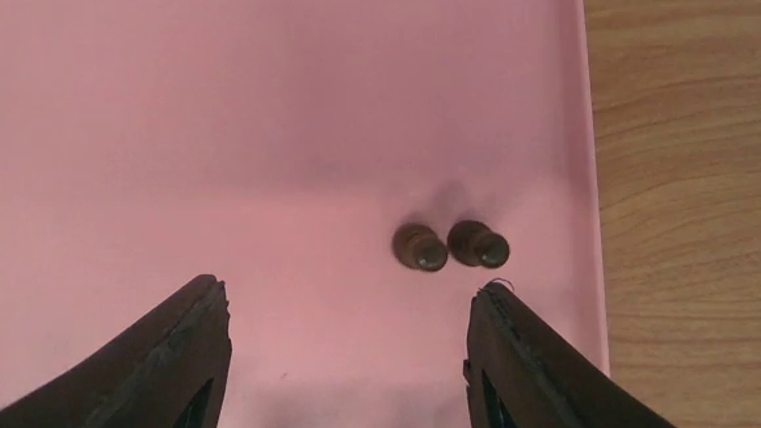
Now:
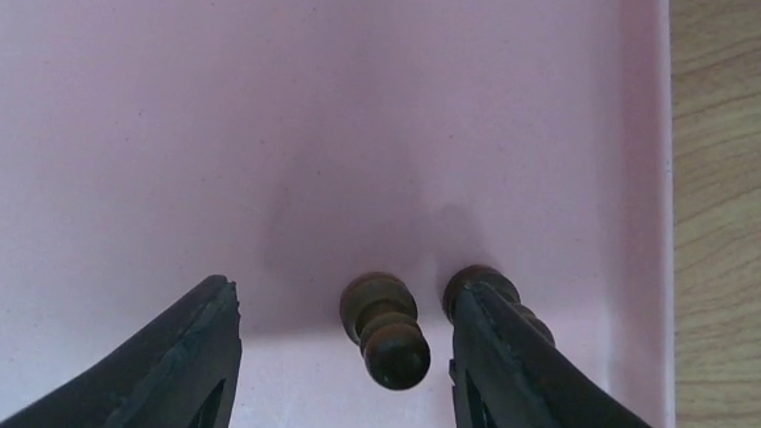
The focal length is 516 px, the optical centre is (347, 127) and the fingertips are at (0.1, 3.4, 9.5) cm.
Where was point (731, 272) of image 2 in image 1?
[650, 240]
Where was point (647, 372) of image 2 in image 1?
[589, 295]
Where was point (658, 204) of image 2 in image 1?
[589, 182]
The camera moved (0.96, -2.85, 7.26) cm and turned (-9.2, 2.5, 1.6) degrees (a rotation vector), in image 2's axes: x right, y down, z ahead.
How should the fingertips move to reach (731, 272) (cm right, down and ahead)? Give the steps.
Same point in image 1: (650, 240)
Lens distortion: small
Without the rotation = (650, 240) rotated by (9.2, -2.5, -1.6) degrees = (617, 146)
Shift in y = 146 − 272 = -126 px
Pixels from centre = 146 − 127 = 19 px
Depth = (focal length × move down − pixels from centre × move ahead) ÷ shift = (516 × (-2.85) − 19 × 7.26) ÷ (-126) = (-1470.6 − 137.94) ÷ (-126) = -1608.54 ÷ (-126) = 12.8 cm
Right of the camera ≈ 9.7 cm
Down from the camera ≈ 3.6 cm
From the fingertips = (right, down, depth) − fingertips = (9.7, 3.6, 12.8) − (0.1, 3.4, 9.5) = (9.6, 0.2, 3.3) cm
Between the fingers? no
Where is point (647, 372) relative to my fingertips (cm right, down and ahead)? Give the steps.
Same point in image 1: (589, 295)
Lens distortion: small
Without the rotation = (589, 295) rotated by (9.2, -2.5, -1.6) degrees = (557, 199)
Shift in y = 199 − 372 = -173 px
Pixels from centre = 199 − 127 = 72 px
Depth = (focal length × move down − pixels from centre × move ahead) ÷ shift = (516 × (-2.85) − 72 × 7.26) ÷ (-173) = (-1470.6 − 522.72) ÷ (-173) = -1993.32 ÷ (-173) = 11.5 cm
Right of the camera = (x − centre x) × depth ÷ focal length = (647 − 347) × 11.5 ÷ 516 = 6.7 cm
Down from the camera = (y − centre y) × depth ÷ focal length = (372 − 127) × 11.5 ÷ 516 = 5.5 cm
From the fingertips = (right, down, depth) − fingertips = (6.7, 5.5, 11.5) − (0.1, 3.4, 9.5) = (6.6, 2.1, 2.0) cm
Between the fingers? no
